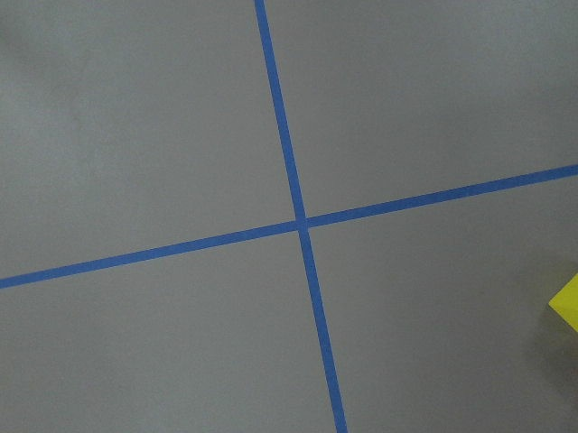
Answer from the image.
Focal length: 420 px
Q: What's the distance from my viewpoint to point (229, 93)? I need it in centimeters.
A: 42.2cm
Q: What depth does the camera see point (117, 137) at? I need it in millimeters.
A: 429mm
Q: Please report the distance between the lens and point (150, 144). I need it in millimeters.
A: 425mm
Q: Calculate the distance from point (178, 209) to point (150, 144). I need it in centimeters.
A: 7.3cm
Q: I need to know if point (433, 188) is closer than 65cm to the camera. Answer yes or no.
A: Yes
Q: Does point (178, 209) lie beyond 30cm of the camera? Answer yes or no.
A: Yes
